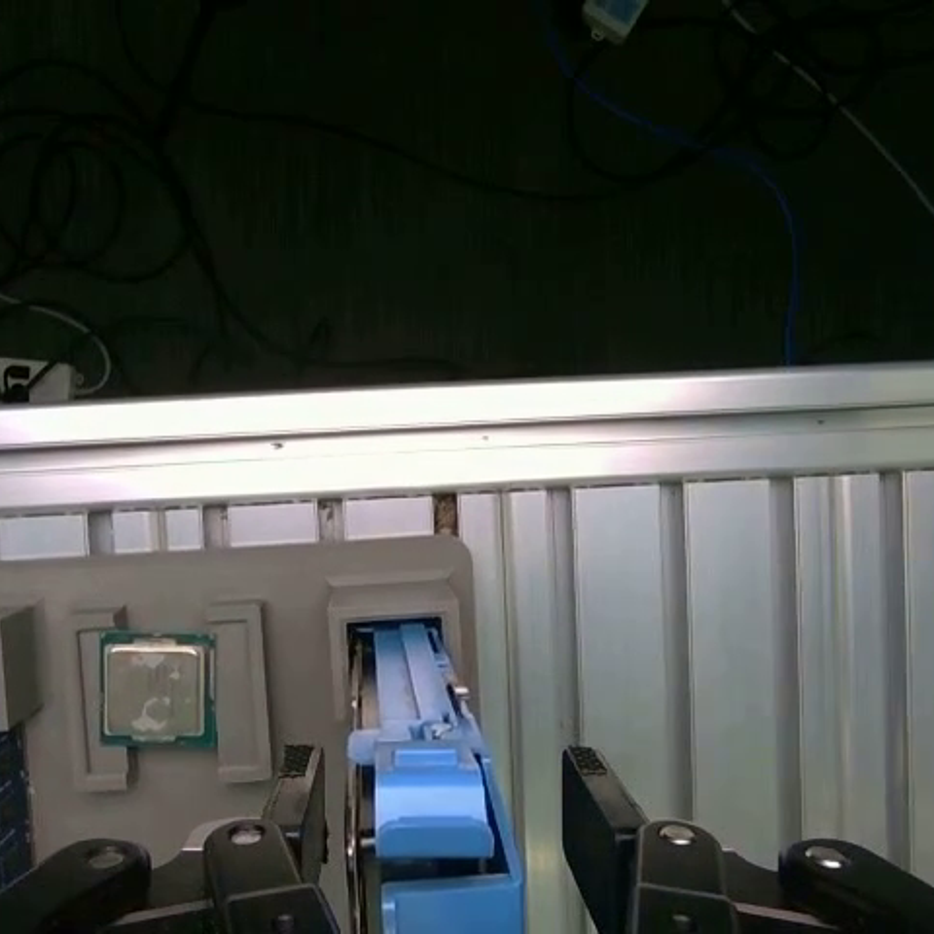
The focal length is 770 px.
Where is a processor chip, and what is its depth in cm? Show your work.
Pixel: (152, 687)
Endpoints: (98, 689), (213, 689)
Span in pixels = 213 - 98 = 115 px
Real span ~ 3.7 cm
Depth = focal length * real span / span in pixels = 770 * 3.7 / 115 = 24.8 cm
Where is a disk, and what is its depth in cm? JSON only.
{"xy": [432, 826], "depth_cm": 10.8}
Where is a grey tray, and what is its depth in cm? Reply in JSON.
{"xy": [364, 567], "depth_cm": 26.1}
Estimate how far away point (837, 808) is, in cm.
27.7
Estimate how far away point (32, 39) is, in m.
1.069
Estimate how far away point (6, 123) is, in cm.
107.5
